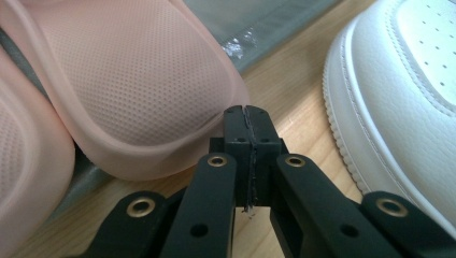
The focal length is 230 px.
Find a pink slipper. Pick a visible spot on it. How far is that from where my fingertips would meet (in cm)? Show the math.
Where the fingertips would meet: pixel (238, 118), depth ≈ 10.8 cm
Pink slipper: pixel (138, 75), depth ≈ 11.3 cm
Forward = object depth − fingertip depth = 11.3 − 10.8 = 0.5 cm
Right of the fingertips ≈ -4.8 cm
Down from the fingertips ≈ -2.1 cm
Distance = √(forward² + right² + down²) = √(0.5² + (-4.8)² + (-2.1)²) = 5.3 cm
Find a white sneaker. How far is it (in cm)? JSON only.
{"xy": [389, 74], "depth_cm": 11.4}
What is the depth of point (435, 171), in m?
0.099
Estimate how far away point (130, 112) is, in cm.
10.5
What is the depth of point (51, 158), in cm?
9.8
